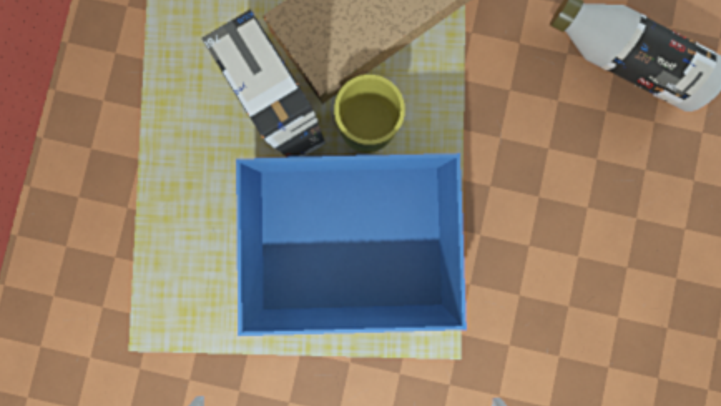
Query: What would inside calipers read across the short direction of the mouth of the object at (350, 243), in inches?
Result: ~5.0 inches.
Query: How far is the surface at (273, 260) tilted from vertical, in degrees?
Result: ~90°.
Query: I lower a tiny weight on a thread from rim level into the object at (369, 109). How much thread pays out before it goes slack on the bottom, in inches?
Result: ~2.3 inches.
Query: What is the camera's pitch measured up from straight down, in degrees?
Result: ~2°.
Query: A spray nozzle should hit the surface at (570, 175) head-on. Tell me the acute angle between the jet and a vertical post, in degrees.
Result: ~0°.
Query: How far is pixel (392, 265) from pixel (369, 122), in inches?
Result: ~5.3 inches.
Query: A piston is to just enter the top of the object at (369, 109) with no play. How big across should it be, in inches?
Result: ~2.0 inches.
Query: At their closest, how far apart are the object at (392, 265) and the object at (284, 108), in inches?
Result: ~0.2 inches.
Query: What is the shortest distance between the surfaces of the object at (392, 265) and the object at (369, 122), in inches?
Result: ~0.5 inches.
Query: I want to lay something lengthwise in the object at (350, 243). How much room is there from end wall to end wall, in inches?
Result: ~6.4 inches.
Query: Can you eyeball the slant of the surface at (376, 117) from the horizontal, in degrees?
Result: ~0°.
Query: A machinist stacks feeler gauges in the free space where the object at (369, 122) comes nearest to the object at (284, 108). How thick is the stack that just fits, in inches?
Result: ~0.6 inches.
